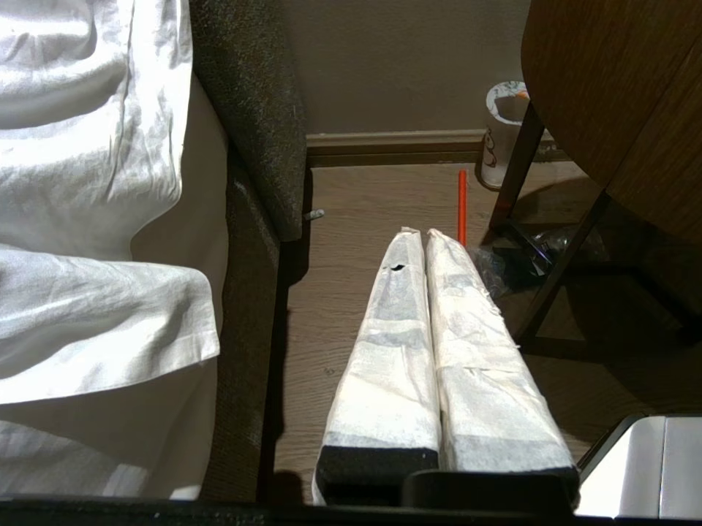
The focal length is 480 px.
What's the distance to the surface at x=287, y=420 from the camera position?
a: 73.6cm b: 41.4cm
a

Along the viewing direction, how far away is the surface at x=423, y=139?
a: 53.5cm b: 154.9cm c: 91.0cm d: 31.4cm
c

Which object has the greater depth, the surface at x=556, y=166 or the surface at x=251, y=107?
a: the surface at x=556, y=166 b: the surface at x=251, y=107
a

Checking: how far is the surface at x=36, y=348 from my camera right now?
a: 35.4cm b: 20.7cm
b

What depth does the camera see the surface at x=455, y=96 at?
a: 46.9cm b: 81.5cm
b

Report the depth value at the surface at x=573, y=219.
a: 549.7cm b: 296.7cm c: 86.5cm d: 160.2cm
c

